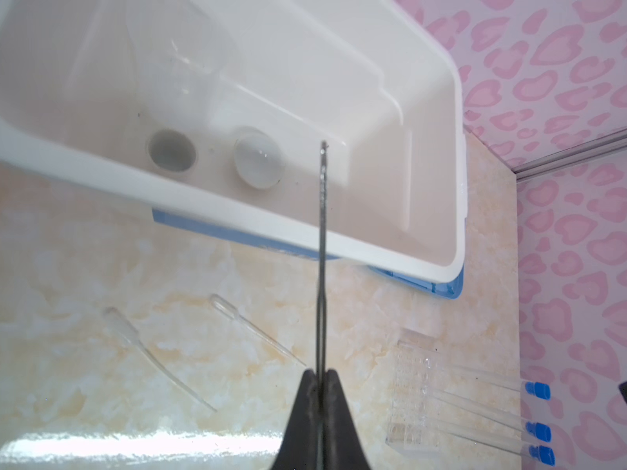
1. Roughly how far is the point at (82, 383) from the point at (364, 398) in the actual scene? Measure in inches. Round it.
Best guess: 12 in.
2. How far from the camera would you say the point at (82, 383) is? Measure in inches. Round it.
Roughly 9 in from the viewpoint.
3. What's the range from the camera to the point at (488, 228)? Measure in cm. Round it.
61 cm or so.
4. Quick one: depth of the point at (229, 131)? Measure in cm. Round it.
Looks like 33 cm.
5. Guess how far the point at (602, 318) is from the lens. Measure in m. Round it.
Roughly 0.54 m from the viewpoint.
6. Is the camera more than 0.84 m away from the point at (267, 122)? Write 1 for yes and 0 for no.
0
